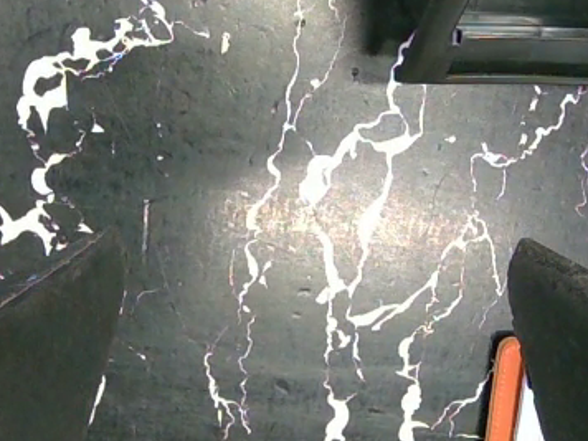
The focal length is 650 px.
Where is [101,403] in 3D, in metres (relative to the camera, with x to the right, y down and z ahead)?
(-0.077, 0.074, 0.271)

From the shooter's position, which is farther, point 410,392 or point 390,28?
point 410,392

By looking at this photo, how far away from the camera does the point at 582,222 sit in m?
0.280

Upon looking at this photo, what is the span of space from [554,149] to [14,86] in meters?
0.214

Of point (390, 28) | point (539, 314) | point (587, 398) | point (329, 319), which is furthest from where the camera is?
point (329, 319)

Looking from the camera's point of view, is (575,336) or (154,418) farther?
(154,418)

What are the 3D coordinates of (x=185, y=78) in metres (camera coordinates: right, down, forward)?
(-0.040, -0.053, 0.239)

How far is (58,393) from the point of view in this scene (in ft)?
0.386

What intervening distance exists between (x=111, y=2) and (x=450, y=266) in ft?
0.560

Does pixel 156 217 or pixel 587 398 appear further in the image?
pixel 156 217

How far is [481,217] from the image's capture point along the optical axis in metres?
0.272

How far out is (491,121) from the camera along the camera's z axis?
26.1cm

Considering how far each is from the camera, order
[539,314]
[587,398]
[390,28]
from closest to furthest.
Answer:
[587,398], [539,314], [390,28]

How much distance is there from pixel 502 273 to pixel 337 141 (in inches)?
3.76

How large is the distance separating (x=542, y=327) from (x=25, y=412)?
9.3cm

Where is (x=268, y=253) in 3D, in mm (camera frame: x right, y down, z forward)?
(-10, 13, 263)

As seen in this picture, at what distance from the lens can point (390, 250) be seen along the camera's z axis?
0.886 feet

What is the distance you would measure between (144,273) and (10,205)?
0.055 meters

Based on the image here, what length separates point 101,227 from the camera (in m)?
0.250

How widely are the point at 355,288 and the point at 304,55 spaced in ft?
0.322

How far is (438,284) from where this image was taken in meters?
0.278

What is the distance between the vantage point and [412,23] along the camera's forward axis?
0.238 meters

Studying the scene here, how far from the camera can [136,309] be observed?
26.1cm
